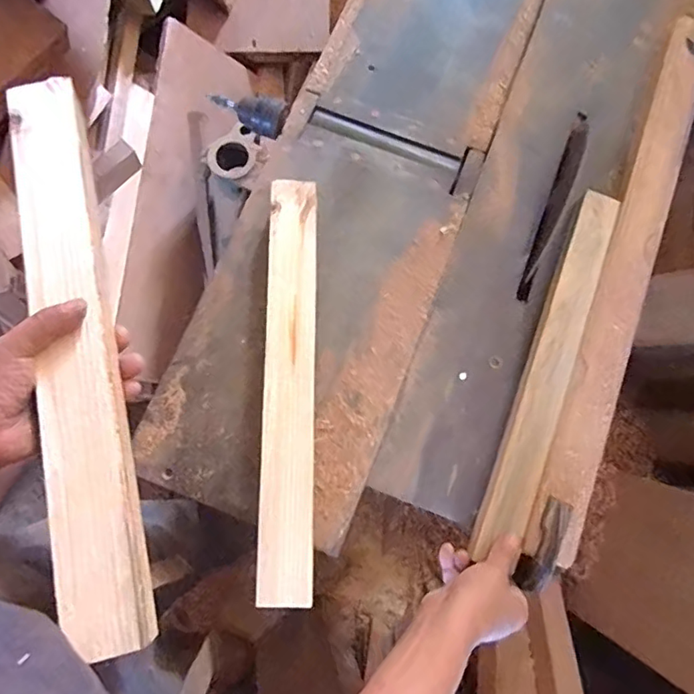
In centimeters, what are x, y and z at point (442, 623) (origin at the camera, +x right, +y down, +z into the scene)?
(8.2, 23.7, 46.1)

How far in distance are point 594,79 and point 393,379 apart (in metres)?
0.500

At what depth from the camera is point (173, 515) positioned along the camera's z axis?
811 mm

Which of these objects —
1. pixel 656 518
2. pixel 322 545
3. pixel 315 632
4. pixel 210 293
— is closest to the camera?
pixel 322 545

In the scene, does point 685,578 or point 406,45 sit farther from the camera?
point 685,578

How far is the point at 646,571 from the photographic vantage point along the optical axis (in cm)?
100.1

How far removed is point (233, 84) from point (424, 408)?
0.924m

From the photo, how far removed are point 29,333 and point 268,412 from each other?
0.816 feet

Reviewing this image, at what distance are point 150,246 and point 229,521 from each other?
53.9 cm

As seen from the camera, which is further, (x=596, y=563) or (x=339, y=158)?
(x=596, y=563)

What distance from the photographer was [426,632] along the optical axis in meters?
0.457

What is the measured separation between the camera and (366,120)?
713 mm

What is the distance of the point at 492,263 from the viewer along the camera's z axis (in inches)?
26.17

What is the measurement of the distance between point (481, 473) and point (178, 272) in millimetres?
698

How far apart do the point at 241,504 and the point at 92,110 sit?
2.288 ft

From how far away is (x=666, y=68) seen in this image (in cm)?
67.8

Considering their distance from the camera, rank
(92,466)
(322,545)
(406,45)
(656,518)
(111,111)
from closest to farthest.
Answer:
(92,466), (322,545), (406,45), (111,111), (656,518)

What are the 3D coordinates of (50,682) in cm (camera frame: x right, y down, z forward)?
(-18.8, 21.2, 34.0)

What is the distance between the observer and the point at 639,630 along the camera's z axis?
3.187 feet

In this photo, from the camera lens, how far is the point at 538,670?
968mm

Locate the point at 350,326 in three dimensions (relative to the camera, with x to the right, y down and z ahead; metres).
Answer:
(0.004, -0.024, 0.643)

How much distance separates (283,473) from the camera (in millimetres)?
566
